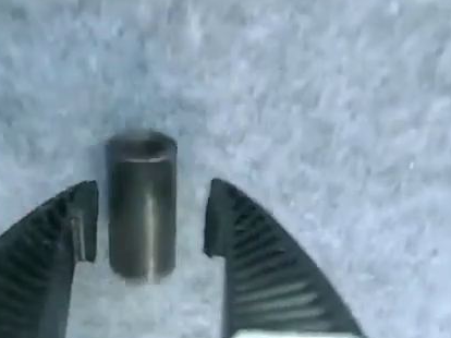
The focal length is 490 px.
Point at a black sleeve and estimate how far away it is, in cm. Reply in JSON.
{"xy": [142, 165], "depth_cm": 10.8}
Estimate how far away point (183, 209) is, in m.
0.141
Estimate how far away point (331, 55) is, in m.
0.125
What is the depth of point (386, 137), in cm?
13.1
